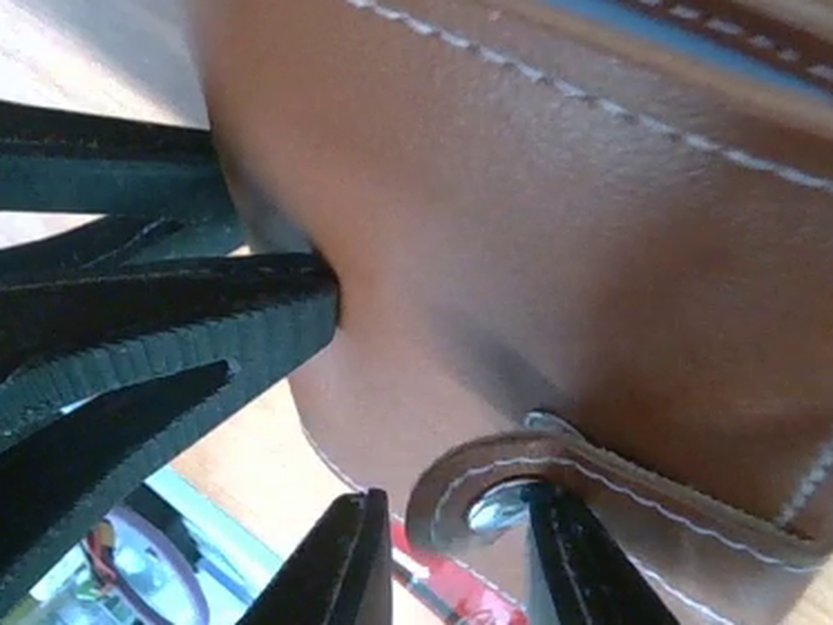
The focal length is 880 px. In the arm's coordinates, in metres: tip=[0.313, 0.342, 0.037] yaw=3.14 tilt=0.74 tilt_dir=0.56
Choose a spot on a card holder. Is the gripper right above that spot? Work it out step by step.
Card holder: at (619, 188)
Going straight down, the gripper lands at: (472, 517)
Offset right in the image ≈ 0.005 m
Offset up in the image ≈ 0.045 m
Image right, in the arm's axes = (cos(yaw), sin(yaw)) = (cos(3.14), sin(3.14)) = (-1.000, 0.002)
Image up, in the arm's axes = (-sin(yaw), cos(yaw)) = (-0.002, -1.000)
Move = offset right × image right + offset up × image up = 0.005 × (-1.000, 0.002) + 0.045 × (-0.002, -1.000) = (-0.005, -0.045) m
Goal = tip + move = (0.313, 0.342) + (-0.005, -0.045) = (0.308, 0.297) m
Distance to move = √((-0.005)² + (-0.045)²) = 0.045 m
Lined up (within 0.02 m)? 0.045 ≥ 0.02, so no
